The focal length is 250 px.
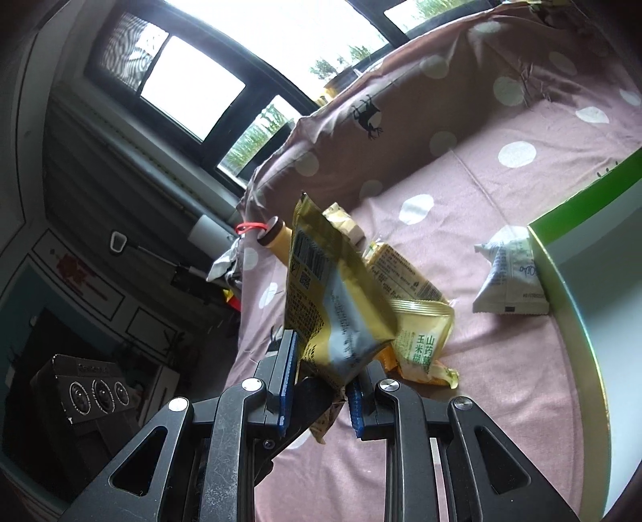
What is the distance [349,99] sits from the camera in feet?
1.619

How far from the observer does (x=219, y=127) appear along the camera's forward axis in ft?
3.587

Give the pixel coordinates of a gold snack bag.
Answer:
(333,305)

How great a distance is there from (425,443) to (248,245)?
722 millimetres

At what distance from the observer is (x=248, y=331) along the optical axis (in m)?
0.555

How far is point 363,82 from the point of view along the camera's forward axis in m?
0.468

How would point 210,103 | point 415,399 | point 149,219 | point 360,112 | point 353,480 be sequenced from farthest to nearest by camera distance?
1. point 149,219
2. point 210,103
3. point 360,112
4. point 353,480
5. point 415,399

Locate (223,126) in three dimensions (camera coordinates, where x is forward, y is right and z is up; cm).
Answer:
(108.5, -51.1, 79.6)

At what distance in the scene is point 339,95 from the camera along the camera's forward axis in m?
0.509

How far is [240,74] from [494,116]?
1111 mm

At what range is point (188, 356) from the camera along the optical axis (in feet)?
6.633

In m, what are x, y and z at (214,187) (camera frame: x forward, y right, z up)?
(1.274, -0.604, 0.503)

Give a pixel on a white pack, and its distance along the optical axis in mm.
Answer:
(508, 281), 170 mm

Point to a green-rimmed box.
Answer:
[578,321]

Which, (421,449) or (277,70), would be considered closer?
(421,449)

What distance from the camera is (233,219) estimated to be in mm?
1355

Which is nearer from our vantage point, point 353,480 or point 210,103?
point 353,480

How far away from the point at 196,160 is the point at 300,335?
149.6 centimetres

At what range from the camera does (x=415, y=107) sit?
40.6cm

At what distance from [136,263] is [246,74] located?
160.3 cm
